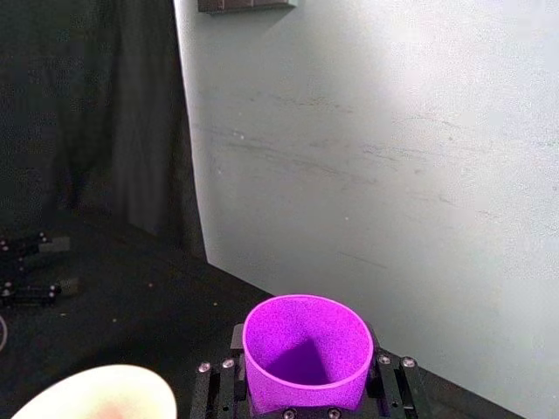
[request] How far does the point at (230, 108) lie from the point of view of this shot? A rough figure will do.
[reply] around 913 mm
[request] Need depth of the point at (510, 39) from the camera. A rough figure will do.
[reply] around 528 mm
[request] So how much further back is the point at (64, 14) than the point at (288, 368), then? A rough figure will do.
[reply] around 593 mm
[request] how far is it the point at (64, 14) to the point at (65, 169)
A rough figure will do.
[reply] around 350 mm
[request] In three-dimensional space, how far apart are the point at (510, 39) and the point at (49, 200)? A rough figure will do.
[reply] around 1000 mm
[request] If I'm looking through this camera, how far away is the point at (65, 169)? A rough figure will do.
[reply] around 844 mm
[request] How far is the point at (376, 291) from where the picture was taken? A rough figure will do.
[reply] around 800 mm
